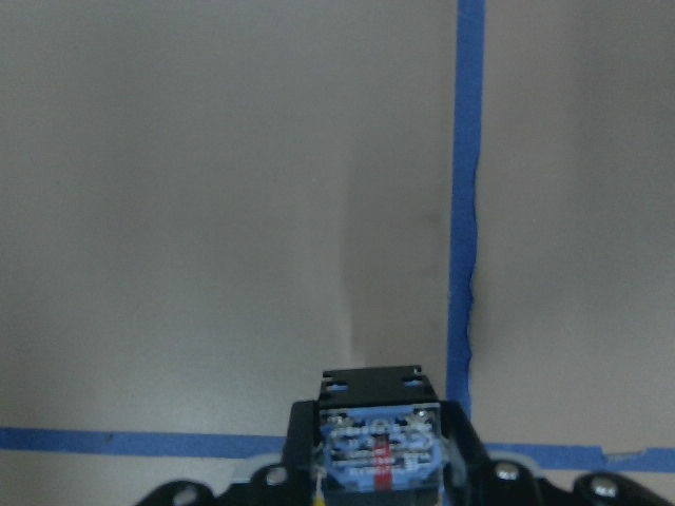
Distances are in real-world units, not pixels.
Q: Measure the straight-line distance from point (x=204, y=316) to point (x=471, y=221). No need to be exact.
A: 108 mm
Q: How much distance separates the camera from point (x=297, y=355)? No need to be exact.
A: 189 mm
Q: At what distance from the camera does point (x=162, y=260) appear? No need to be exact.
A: 190 mm
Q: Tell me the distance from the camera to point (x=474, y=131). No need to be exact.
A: 177 mm
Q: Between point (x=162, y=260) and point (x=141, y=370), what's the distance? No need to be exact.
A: 45 mm
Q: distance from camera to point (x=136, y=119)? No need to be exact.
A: 186 mm
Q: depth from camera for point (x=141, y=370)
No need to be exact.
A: 195 mm
